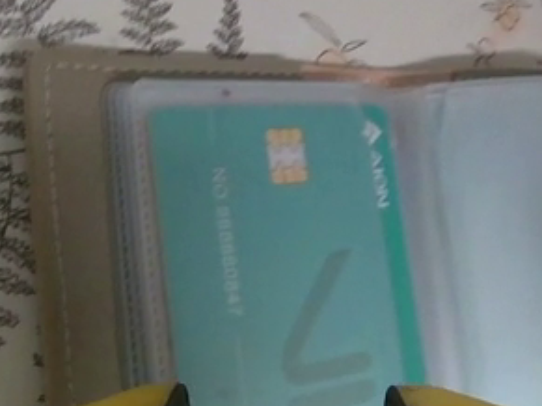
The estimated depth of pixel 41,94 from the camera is 0.132 m.
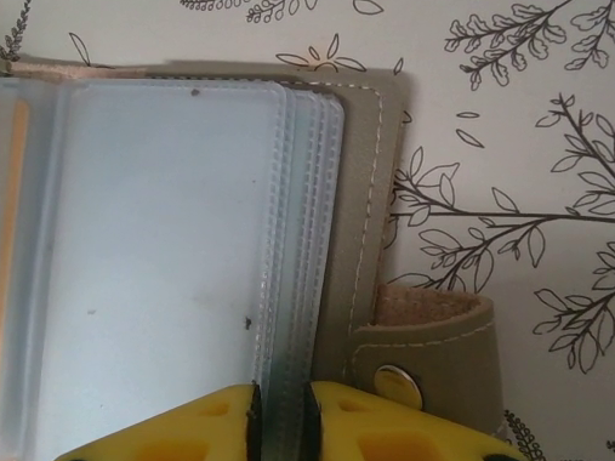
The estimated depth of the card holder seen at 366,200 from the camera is 0.093 m.
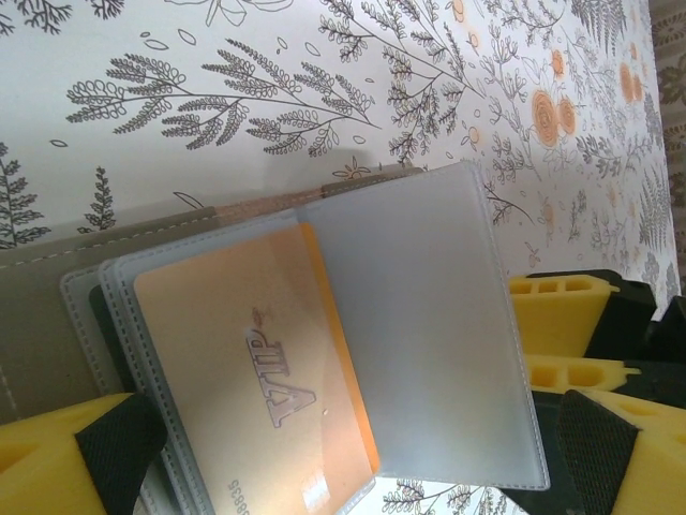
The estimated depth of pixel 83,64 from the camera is 0.104 m.
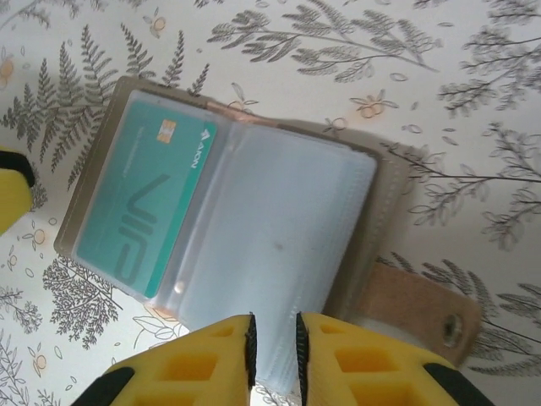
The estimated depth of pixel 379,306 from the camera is 0.130 m.
